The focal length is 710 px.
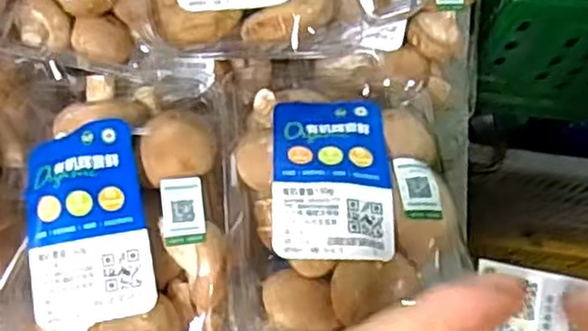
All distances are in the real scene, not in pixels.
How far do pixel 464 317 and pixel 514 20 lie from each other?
52.4cm

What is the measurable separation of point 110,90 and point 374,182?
0.506ft

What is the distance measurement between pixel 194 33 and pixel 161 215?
9.8 centimetres

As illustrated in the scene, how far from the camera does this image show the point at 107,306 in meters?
0.34

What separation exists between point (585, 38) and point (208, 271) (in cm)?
45.8

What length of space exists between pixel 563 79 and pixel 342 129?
1.318ft

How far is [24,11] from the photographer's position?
0.42m

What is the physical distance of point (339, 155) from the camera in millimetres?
371

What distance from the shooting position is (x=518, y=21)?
637mm

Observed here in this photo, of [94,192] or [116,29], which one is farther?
[116,29]

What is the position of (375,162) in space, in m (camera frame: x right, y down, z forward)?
(0.042, -0.002, 0.373)

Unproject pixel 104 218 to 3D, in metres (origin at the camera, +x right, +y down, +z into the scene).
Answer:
(-0.094, 0.026, 0.348)

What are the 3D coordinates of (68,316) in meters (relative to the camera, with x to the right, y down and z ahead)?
(-0.109, 0.073, 0.338)

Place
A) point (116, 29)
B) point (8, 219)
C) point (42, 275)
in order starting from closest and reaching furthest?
point (42, 275), point (8, 219), point (116, 29)

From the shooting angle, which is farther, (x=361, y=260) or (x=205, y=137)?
(x=205, y=137)

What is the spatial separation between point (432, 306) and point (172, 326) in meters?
0.22

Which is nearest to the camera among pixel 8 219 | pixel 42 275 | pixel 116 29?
pixel 42 275

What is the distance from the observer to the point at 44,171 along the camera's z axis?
0.35 meters

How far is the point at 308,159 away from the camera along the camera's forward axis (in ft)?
1.21

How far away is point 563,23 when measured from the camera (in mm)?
637

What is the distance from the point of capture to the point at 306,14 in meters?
0.39

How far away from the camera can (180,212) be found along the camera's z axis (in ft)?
1.17
